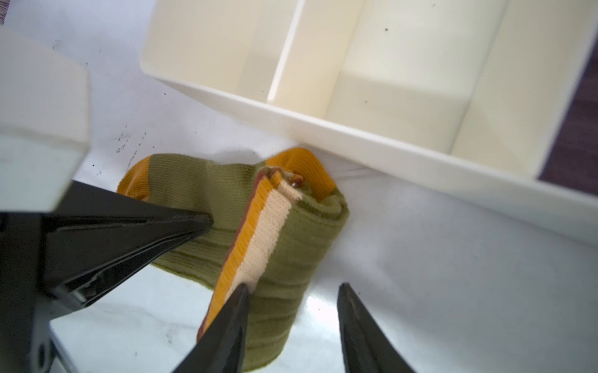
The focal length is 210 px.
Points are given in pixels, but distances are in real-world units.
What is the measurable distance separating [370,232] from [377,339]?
6.4 cm

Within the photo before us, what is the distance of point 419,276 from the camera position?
0.367 feet

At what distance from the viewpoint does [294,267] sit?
0.323 ft

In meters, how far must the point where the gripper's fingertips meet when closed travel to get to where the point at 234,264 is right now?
0.03

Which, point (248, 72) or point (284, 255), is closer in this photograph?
point (284, 255)

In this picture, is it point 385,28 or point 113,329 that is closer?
point 385,28

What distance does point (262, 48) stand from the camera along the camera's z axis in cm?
15.3

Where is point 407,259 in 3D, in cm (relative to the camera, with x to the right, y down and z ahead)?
(6.4, 4.3, 11.4)

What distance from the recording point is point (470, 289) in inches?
4.09

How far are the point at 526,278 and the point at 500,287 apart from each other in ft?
0.04

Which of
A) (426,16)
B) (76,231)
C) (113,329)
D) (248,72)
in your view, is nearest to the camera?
(76,231)

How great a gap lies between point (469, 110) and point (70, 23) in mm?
412

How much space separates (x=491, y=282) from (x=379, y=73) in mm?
116

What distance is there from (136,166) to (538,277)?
25.8 cm

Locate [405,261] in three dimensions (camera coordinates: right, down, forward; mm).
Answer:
(62, 44, 115)

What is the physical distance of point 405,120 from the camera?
11.6 centimetres

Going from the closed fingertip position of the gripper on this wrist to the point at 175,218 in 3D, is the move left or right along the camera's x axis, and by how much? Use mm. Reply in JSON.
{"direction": "left", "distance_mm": 70}

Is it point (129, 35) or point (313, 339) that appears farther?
point (129, 35)

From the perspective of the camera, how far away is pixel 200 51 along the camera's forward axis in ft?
0.40

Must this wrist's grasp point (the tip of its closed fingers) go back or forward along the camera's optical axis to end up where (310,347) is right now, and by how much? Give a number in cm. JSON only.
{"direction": "forward", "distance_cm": 3.5}

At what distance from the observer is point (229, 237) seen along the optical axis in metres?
0.15

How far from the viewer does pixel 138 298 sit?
18.4 centimetres

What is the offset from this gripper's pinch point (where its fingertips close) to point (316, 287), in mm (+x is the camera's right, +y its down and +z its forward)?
(17, 14, 36)

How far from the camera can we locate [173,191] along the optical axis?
161 millimetres

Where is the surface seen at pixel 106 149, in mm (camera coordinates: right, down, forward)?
(-187, -26, 213)

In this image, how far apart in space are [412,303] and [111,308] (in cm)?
25.2

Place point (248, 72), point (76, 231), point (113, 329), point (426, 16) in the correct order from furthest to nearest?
point (113, 329) → point (248, 72) → point (426, 16) → point (76, 231)
